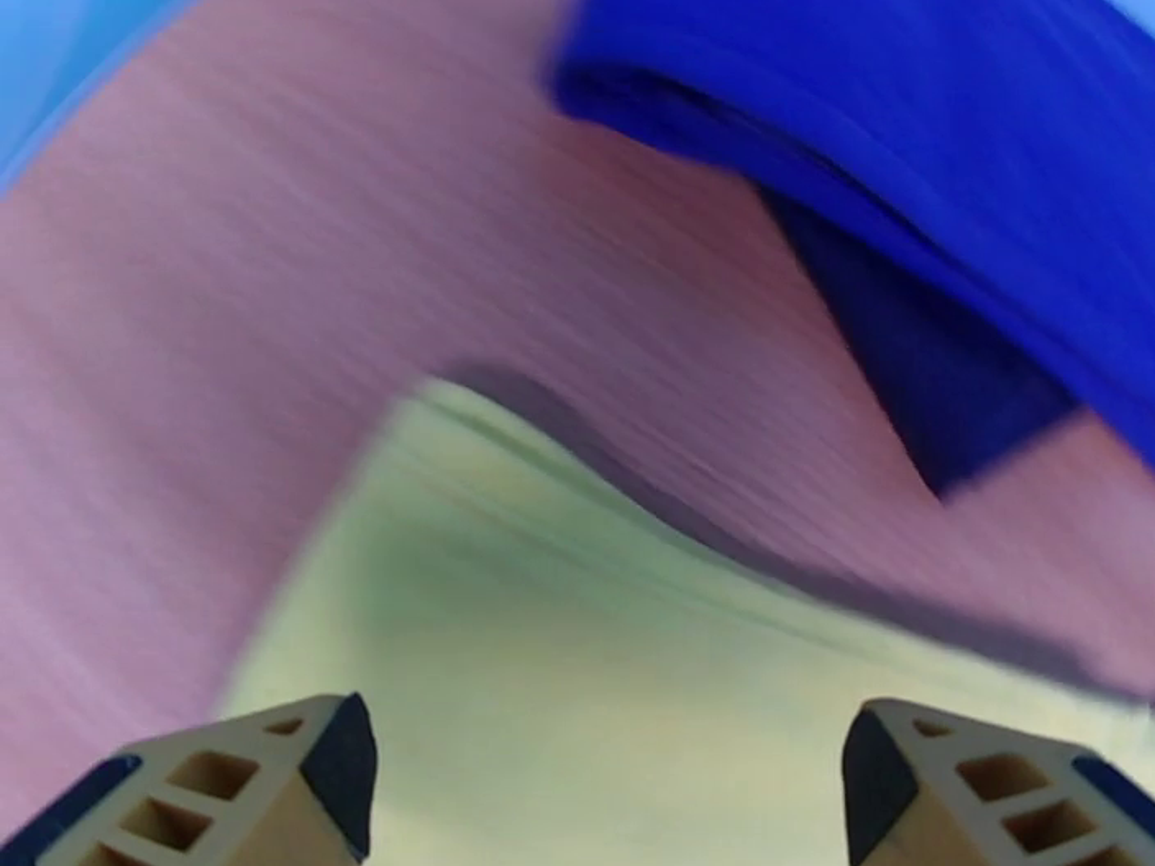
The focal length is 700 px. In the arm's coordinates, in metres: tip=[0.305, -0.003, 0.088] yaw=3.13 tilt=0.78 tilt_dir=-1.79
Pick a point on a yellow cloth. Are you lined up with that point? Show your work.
Yellow cloth: at (612, 717)
Where the gripper would land, going straight down: (557, 680)
Gap right in the image ≈ 0.014 m
Gap up in the image ≈ -0.011 m
Image right, in the arm's axes = (cos(yaw), sin(yaw)) = (cos(3.13), sin(3.13)) = (-1.000, 0.012)
Image up, in the arm's axes = (-sin(yaw), cos(yaw)) = (-0.012, -1.000)
Move = gap right × image right + gap up × image up = 0.014 × (-1.000, 0.012) + (-0.011) × (-0.012, -1.000) = (-0.014, 0.011) m
Target = tip + move = (0.305, -0.003) + (-0.014, 0.011) = (0.291, 0.008) m
Length of the move = √((-0.014)² + 0.011²) = 0.018 m
Lined up (within 0.02 m)? 0.018 < 0.02, so yes
